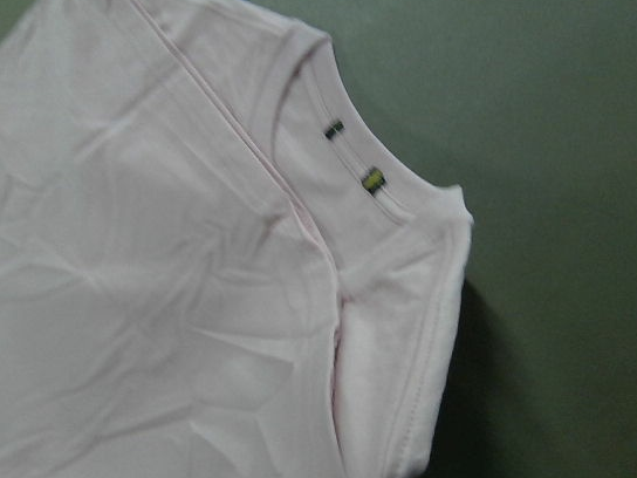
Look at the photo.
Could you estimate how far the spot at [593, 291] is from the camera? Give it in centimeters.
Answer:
28.7 cm
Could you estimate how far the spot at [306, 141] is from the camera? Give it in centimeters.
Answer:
33.2 cm
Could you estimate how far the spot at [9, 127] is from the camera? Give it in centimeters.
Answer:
39.1 cm
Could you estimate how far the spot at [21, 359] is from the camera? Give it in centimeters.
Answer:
37.1 cm
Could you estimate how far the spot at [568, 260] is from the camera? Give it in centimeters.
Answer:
29.1 cm
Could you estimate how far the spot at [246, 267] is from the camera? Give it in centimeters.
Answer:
33.1 cm
